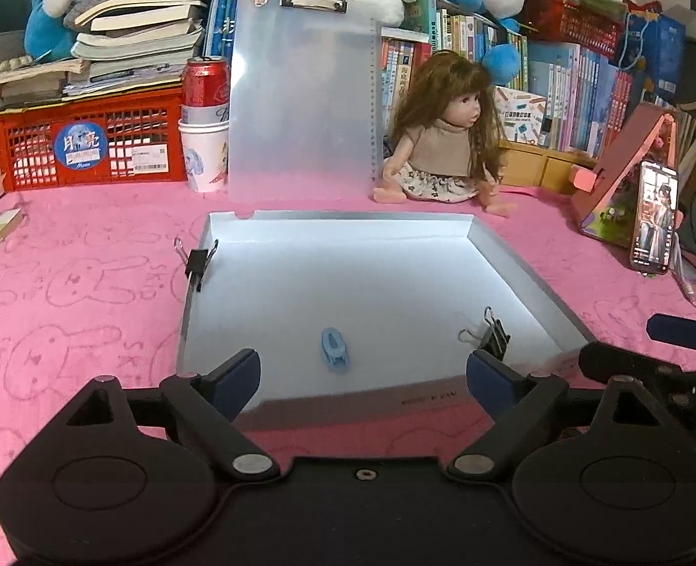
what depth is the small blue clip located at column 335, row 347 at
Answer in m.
0.269 m.
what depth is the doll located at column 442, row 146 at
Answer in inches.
20.7 in.
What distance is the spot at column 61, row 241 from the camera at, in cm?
35.1 cm.
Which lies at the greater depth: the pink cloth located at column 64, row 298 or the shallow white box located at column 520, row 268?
The shallow white box.
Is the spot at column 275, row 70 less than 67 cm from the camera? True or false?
True.
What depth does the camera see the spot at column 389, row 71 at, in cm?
52.2 cm.
